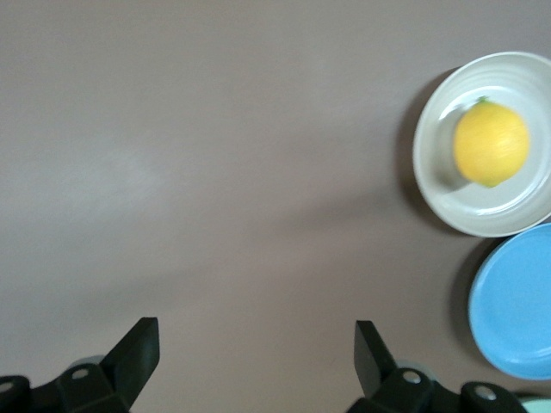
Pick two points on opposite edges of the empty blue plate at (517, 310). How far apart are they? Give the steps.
Actual size ≈ 17.1 cm
Edges: (509, 238), (509, 374)
Size in the image = 374 - 238 = 136 px
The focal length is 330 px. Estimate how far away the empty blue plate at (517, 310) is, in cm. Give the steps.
Distance = focal length × actual size / size in the image = 330 × 17.1 / 136 = 41.5 cm
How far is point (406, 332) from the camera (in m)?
0.41
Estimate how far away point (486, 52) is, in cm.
36.7
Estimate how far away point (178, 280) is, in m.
0.38
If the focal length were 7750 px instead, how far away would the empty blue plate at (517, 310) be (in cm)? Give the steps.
Distance = focal length × actual size / size in the image = 7750 × 17.1 / 136 = 974.4 cm
